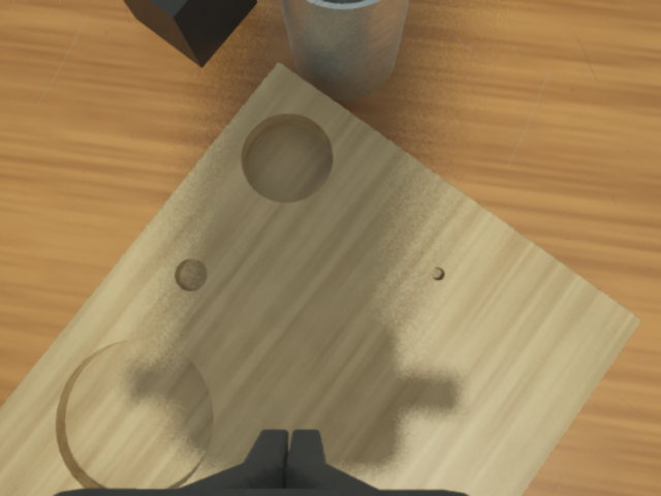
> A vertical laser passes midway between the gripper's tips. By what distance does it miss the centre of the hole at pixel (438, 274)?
Approx. 70 millimeters
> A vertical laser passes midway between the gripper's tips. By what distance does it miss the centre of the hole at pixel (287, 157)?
Approx. 95 millimeters
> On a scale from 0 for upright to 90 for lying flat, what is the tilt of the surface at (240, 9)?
Approx. 0°
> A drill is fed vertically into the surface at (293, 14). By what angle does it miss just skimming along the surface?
Approx. 1°
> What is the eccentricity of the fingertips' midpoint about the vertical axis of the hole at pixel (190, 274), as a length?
Approx. 66 millimeters
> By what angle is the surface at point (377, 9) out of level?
Approx. 90°
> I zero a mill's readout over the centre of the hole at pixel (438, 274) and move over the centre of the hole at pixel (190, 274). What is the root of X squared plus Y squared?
Approx. 86 millimeters
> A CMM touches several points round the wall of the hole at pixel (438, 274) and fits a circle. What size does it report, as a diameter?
Approx. 5 millimeters
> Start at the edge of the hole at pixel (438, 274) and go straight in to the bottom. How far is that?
Approx. 5 millimeters
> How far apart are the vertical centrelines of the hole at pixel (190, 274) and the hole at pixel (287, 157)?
Approx. 53 millimeters
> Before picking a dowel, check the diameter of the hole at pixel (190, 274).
Approx. 11 millimeters
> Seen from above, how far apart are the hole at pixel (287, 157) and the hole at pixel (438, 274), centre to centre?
Approx. 67 millimeters
